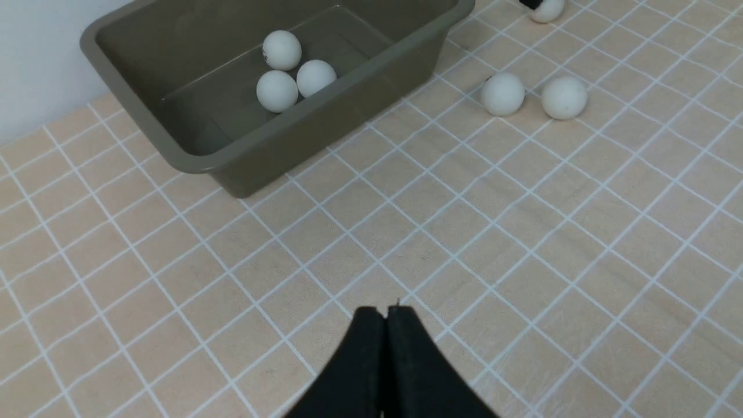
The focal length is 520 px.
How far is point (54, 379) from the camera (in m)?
0.389
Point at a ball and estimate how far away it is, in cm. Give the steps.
Position in the image: (501, 93)
Opposite edges: (484, 107), (520, 81)
Size in the image = sqrt((520 - 484)^2 + (107 - 81)^2) = 44 px
Physical size: about 3.9 cm
Distance = focal length * physical size / size in the image = 520 * 3.9 / 44 = 46.1 cm
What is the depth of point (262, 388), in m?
0.376
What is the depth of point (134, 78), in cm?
51.5
